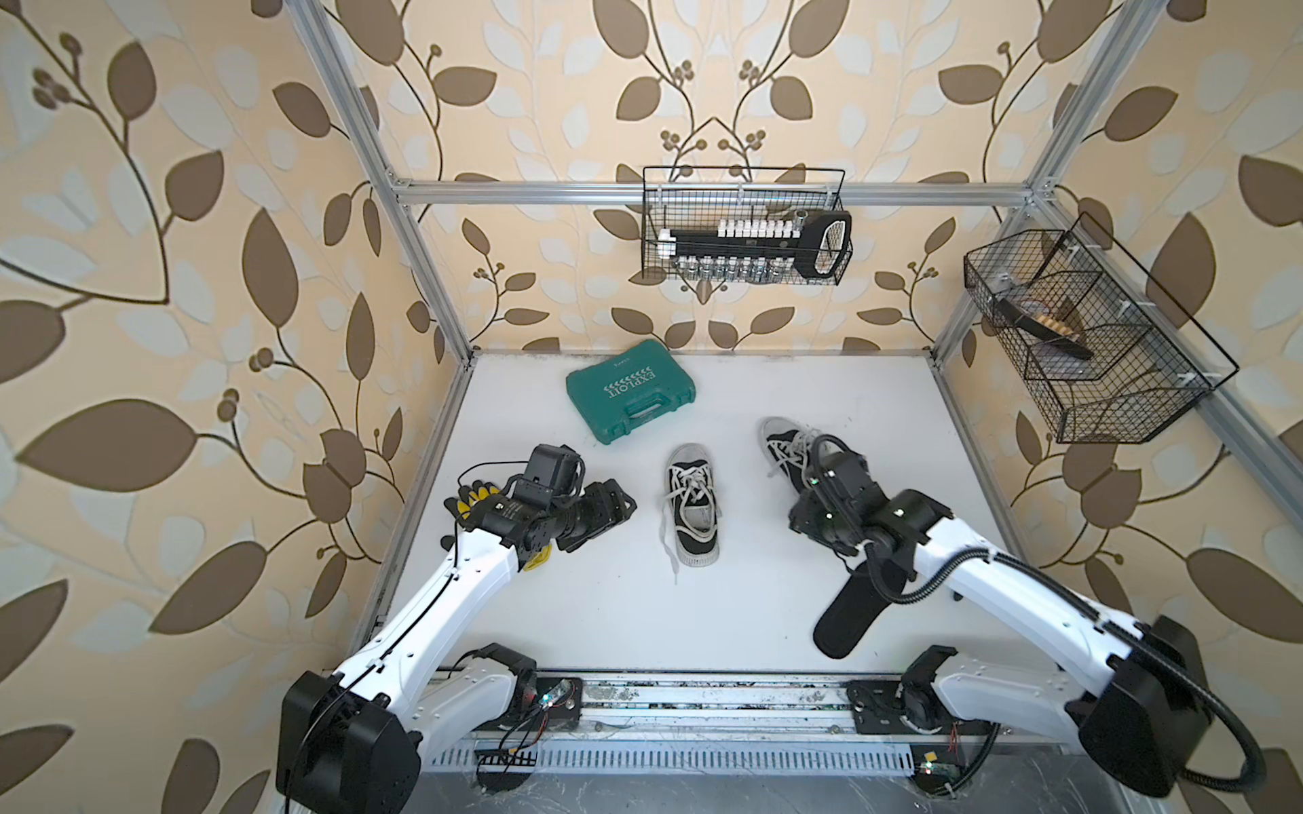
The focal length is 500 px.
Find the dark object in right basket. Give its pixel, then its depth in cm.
(1004, 311), 78.3 cm
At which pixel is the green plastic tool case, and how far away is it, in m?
(624, 391), 1.089 m
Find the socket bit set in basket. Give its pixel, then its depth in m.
(817, 243), 0.850 m
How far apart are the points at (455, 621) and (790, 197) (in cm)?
85.3
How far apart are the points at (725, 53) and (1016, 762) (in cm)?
113.1
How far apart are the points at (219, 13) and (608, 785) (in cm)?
116.0
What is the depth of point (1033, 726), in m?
0.529
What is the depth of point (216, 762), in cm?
61.1
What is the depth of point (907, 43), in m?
0.767
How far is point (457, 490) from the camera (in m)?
0.987
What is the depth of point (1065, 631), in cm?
43.8
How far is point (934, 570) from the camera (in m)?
0.533
